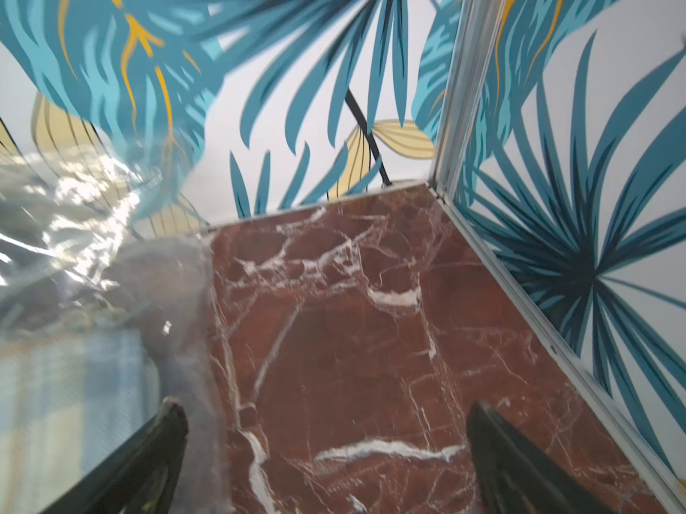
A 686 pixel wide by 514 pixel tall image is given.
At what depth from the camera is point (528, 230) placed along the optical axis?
0.391 metres

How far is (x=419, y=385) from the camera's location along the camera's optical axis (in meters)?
0.296

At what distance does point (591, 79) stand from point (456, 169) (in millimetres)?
232

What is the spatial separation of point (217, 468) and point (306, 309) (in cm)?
16.8

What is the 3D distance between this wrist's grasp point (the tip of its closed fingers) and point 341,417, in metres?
0.206

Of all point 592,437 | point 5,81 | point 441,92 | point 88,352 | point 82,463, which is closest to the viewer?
point 82,463

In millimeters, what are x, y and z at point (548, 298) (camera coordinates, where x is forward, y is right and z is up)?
(385, 258, -49)

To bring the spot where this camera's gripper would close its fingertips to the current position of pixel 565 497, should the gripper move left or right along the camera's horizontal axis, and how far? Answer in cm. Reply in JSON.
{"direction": "right", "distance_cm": 5.2}

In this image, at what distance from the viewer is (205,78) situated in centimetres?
34.8

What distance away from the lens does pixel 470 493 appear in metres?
0.243

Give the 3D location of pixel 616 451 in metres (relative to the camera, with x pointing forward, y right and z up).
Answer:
(0.260, 0.228, -0.152)

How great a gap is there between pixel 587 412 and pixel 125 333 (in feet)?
1.395

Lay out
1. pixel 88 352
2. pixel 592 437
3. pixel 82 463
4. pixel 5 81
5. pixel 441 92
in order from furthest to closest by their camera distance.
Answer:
pixel 441 92 → pixel 5 81 → pixel 592 437 → pixel 88 352 → pixel 82 463

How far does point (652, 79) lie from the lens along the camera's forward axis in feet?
0.777

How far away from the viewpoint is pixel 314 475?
250 millimetres

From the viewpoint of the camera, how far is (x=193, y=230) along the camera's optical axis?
456 mm

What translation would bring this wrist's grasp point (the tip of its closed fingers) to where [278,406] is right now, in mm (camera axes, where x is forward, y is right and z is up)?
(190, -59, -89)

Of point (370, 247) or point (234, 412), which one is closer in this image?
point (234, 412)

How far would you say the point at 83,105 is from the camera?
0.328m

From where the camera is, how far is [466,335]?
0.328 m

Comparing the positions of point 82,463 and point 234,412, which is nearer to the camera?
point 82,463

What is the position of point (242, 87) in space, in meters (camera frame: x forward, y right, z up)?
(0.366, -0.133, 0.206)

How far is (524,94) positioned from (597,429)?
1.081 feet

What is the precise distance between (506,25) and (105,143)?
1.716 ft

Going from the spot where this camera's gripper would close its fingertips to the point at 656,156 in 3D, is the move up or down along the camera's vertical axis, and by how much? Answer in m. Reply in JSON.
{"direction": "up", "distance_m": 0.123}

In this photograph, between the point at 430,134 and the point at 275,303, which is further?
the point at 430,134

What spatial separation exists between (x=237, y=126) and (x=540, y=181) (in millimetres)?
392
